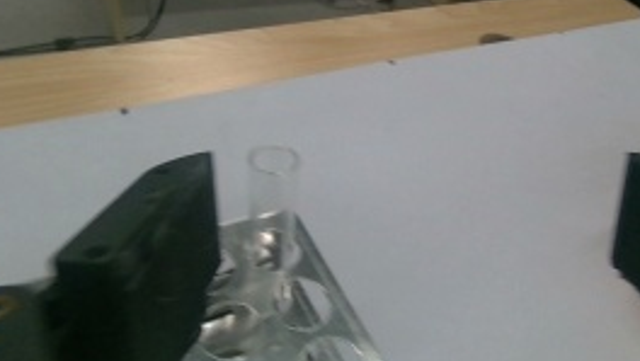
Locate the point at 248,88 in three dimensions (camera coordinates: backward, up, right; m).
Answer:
(-0.368, 0.064, -0.049)

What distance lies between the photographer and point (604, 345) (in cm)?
25.5

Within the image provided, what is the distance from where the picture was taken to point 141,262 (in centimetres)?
6.7

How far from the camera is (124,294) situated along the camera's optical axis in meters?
0.064

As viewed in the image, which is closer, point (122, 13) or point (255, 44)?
point (255, 44)

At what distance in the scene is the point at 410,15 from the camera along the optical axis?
519mm

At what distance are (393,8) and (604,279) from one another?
1.761 m

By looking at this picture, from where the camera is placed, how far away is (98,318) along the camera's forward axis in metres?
0.065

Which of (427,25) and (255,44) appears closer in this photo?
(255,44)

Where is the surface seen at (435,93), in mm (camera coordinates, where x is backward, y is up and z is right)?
(-392, 66, 87)

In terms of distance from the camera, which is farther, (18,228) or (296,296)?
(18,228)

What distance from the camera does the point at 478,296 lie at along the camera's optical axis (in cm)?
26.8

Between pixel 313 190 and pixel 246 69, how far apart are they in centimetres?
15.5

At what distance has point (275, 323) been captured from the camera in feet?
0.540

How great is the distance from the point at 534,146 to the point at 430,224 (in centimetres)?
11.8

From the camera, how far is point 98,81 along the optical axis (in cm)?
38.7

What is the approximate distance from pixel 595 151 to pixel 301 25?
10.61 inches
